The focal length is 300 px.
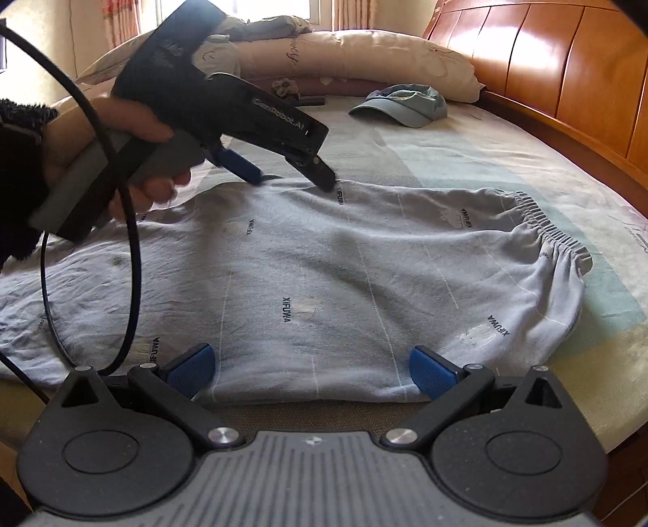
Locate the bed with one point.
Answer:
(486,162)

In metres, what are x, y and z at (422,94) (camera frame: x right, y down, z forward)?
(0.238, -0.408, 0.546)

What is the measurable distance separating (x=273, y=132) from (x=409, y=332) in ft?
0.455

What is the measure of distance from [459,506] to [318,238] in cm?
19.3

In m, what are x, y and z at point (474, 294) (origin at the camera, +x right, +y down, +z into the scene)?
(0.100, 0.010, 0.170)

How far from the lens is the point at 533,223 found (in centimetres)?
19.6

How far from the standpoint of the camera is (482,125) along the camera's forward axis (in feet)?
1.868

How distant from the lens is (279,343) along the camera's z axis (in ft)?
0.498

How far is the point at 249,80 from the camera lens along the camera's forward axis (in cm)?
70.1

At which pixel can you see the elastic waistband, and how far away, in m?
[555,239], 0.174 m

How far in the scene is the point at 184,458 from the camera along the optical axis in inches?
1.87

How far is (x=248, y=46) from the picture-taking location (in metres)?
0.641

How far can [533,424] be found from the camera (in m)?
0.051

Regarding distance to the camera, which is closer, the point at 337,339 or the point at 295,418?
the point at 295,418

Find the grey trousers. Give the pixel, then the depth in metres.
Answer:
[324, 276], 0.188 metres

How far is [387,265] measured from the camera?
0.631 ft

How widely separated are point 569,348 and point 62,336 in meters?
0.333

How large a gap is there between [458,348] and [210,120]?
7.28 inches

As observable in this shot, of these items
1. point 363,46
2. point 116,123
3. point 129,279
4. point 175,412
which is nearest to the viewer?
point 175,412

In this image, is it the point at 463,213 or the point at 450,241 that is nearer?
the point at 450,241

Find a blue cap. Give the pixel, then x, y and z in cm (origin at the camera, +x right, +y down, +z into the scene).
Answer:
(401, 103), at (17.2, -34.9, 51.1)
